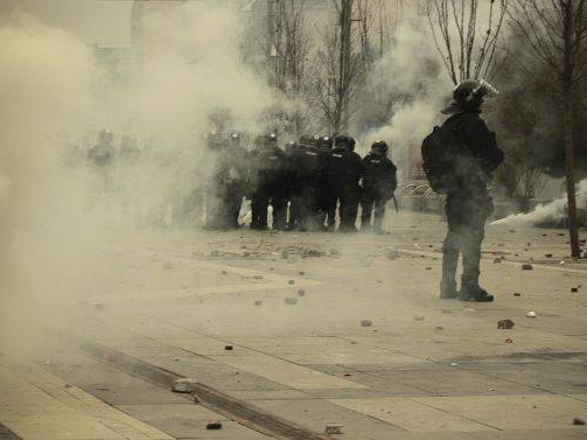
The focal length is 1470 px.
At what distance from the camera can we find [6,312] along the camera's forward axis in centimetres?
1156

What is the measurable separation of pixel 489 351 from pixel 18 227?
3.99 m

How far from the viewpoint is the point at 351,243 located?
28.5 m

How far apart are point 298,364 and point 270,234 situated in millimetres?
20691

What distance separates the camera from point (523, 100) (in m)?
43.4

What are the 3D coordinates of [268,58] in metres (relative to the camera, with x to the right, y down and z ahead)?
(-0.72, -4.76, 43.49)

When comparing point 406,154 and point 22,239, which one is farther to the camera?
point 406,154

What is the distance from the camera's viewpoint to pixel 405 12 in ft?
176

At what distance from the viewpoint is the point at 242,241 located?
28.5m

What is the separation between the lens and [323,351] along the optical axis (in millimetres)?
12060

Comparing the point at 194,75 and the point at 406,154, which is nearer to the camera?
the point at 194,75

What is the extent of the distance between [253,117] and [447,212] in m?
16.6

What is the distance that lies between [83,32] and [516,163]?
1263 inches

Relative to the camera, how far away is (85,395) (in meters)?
9.73

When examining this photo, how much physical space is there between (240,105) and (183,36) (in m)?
6.49

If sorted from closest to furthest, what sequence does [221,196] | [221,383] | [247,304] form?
[221,383] → [247,304] → [221,196]

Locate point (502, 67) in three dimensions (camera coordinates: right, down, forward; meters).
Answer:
(6.18, -4.52, 43.43)

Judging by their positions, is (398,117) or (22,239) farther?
(398,117)

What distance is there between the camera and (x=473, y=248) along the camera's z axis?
54.2 feet

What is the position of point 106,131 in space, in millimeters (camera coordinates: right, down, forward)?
(-2935, -1394, 23194)

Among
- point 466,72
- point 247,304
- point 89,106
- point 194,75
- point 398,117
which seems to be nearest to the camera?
point 89,106

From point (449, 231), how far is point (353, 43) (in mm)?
41134

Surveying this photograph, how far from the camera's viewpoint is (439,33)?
4559 cm
